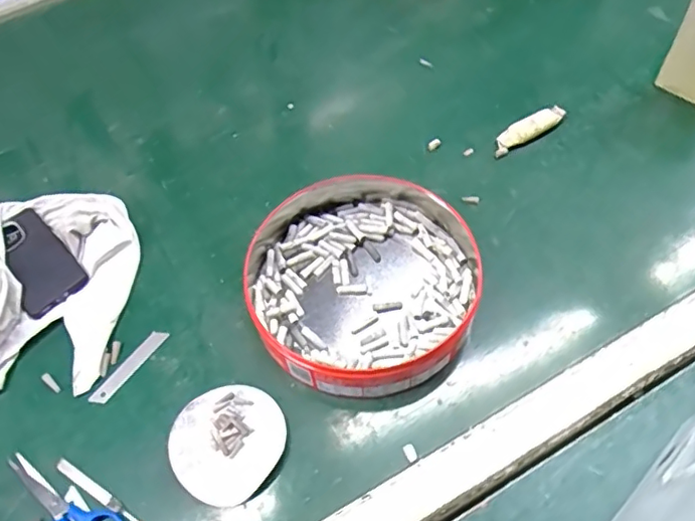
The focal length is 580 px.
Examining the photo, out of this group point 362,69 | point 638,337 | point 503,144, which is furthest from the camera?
point 362,69

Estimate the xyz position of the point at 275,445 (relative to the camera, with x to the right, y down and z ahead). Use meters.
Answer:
(-0.072, 0.182, 0.566)

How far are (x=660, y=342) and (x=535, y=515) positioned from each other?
0.22 m

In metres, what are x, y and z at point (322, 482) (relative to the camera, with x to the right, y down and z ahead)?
(-0.024, 0.211, 0.547)

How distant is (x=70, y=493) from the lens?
55.7 centimetres

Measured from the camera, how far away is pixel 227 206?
2.412 ft

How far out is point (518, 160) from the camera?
73.5 centimetres

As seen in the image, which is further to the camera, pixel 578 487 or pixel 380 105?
pixel 380 105

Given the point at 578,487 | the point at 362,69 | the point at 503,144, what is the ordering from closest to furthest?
1. the point at 578,487
2. the point at 503,144
3. the point at 362,69

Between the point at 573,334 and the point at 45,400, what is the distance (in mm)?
562

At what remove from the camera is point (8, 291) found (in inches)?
24.90

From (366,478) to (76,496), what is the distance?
28.5 cm

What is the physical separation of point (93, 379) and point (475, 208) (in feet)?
1.57

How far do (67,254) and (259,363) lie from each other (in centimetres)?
27.8

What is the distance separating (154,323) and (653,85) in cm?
70.9

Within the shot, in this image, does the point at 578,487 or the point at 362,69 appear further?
the point at 362,69

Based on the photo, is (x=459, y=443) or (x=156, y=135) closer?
(x=459, y=443)

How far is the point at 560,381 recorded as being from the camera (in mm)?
573

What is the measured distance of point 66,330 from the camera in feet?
2.12

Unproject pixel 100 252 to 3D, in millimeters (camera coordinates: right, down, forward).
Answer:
(-296, -9, 682)

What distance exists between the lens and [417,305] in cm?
63.8

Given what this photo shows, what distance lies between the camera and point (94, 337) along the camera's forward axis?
0.63 m

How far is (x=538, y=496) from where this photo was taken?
1.736ft
